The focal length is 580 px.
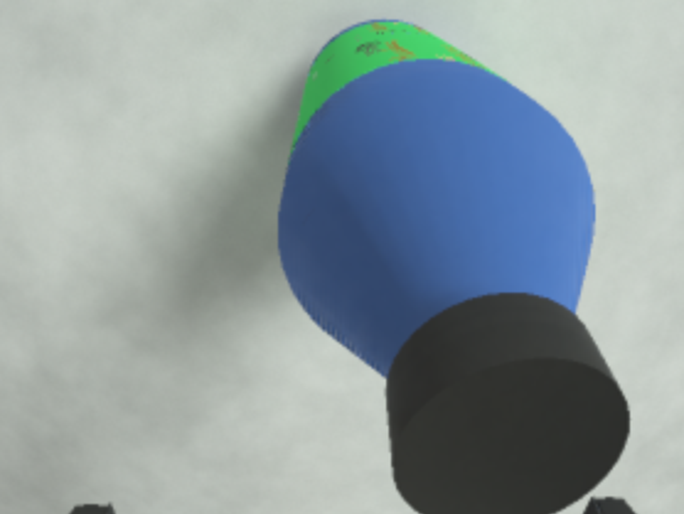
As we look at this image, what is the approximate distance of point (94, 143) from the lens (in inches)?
9.44

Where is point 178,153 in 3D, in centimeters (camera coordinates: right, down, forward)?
(-7.1, -4.6, 24.4)

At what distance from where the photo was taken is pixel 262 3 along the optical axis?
21.5 centimetres

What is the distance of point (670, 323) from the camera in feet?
0.95

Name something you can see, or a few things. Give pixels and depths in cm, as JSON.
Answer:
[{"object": "bottle", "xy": [434, 237], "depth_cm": 8.1}]

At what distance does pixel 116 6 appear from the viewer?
0.695 ft

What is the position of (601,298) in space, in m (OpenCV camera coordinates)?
(0.136, 0.019, 0.281)

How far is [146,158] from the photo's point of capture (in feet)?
0.80

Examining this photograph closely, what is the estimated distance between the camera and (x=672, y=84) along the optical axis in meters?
0.23

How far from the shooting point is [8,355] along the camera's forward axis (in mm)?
295

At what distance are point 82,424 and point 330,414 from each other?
0.508ft

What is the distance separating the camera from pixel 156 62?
0.736 ft
